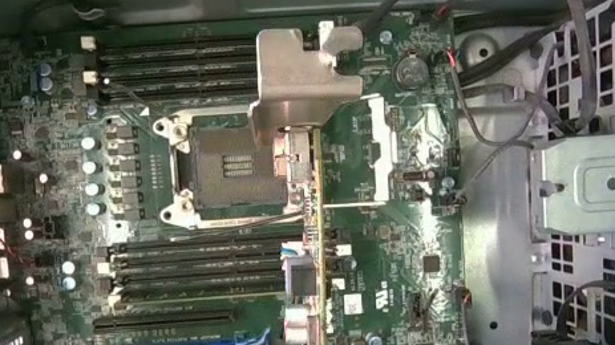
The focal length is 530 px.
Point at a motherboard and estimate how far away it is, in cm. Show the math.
Position in the image: (161, 230)
Edge pixels: (20, 254), (460, 227)
Span in pixels = sqrt((460 - 20)^2 + (254 - 227)^2) = 441 px
Real span: about 28.3 cm
Distance from the camera = focal length * real span / span in pixels = 530 * 28.3 / 441 = 34.0 cm
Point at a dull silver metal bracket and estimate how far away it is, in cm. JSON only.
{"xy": [595, 183], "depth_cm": 26.0}
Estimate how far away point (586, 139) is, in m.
0.258
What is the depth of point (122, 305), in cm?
33.7
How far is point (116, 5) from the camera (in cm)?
30.0
